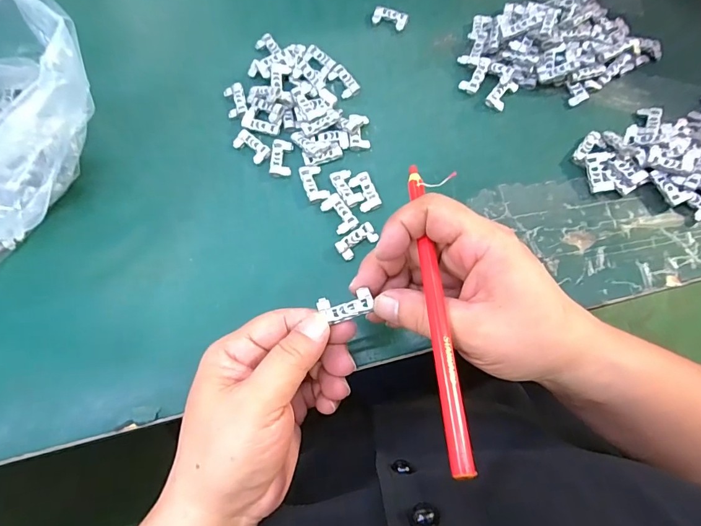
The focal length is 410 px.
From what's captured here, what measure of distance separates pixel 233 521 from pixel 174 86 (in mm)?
335

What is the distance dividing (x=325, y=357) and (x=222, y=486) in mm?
77

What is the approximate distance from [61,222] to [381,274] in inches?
10.15

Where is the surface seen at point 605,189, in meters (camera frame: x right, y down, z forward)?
(0.189, -0.054, 0.301)

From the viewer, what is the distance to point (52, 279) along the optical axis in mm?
304

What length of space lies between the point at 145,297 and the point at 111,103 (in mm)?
183

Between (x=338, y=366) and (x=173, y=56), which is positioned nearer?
(x=338, y=366)

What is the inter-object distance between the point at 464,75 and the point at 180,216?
10.18 inches

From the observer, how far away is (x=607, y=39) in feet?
1.100

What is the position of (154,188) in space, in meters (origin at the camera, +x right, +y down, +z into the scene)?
(-0.155, -0.059, 0.328)

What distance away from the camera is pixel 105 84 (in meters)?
0.365

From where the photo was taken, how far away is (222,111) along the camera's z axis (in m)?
0.344

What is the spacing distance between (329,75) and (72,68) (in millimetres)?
182

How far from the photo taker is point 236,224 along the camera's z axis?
1.027 feet

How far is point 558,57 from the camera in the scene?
1.084 feet

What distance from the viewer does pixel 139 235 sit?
1.036 feet

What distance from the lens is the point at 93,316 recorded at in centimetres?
29.4

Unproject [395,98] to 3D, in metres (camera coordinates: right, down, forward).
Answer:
(0.038, -0.138, 0.343)

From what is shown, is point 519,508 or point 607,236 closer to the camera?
point 519,508

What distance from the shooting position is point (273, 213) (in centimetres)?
31.4

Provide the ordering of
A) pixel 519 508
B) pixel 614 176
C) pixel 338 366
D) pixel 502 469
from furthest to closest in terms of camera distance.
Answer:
1. pixel 614 176
2. pixel 338 366
3. pixel 502 469
4. pixel 519 508

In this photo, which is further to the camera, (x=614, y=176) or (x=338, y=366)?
(x=614, y=176)

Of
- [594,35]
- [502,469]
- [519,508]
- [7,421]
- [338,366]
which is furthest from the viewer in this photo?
[594,35]
